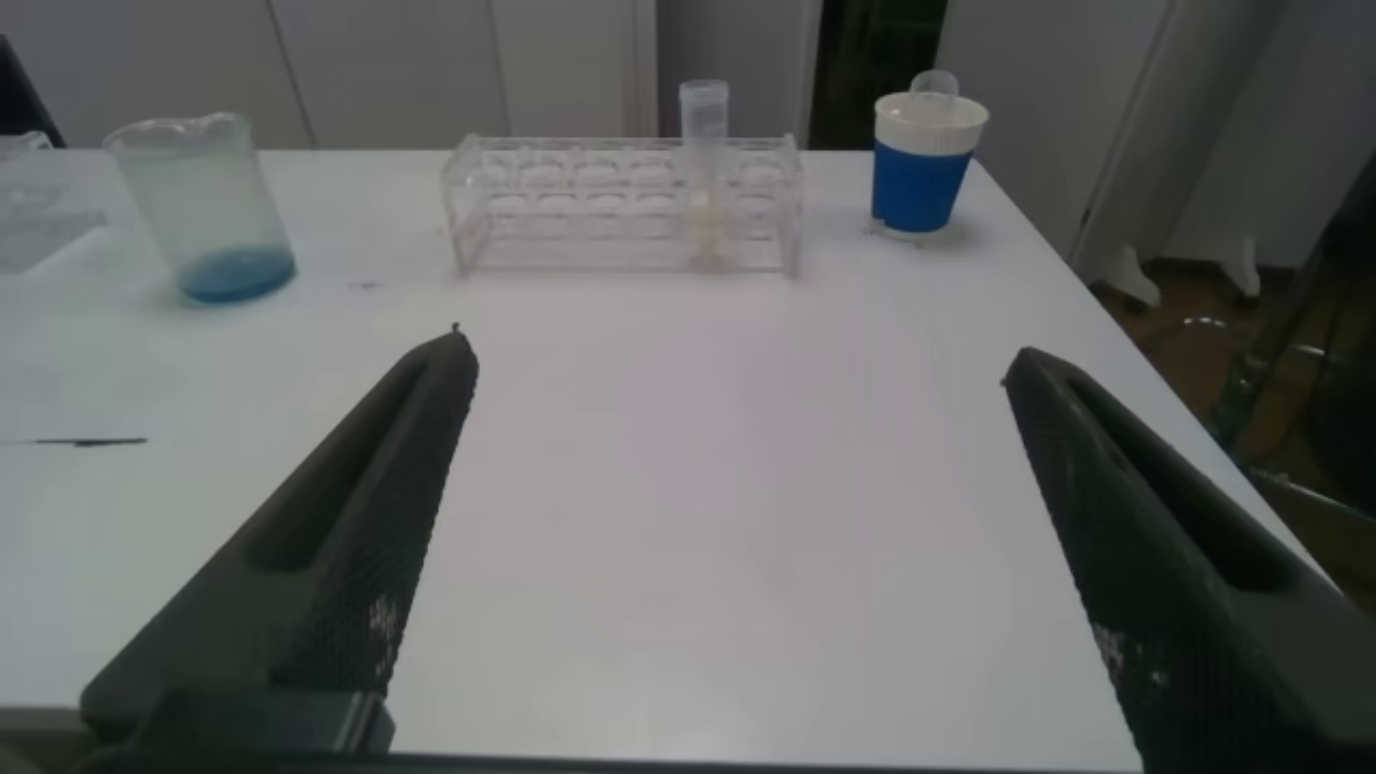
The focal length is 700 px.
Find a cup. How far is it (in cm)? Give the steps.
Location: (929, 121)
Endpoints: (885, 232), (946, 73)
Apparent size = √((946 - 885)² + (232 - 73)²) = 170 px
Actual size ≈ 11.8 cm
Depth = focal length · actual size / apparent size = 700 · 11.8 / 170 = 48.6 cm
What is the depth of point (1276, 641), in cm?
6.8
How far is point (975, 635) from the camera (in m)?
0.275
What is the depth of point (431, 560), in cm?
30.5
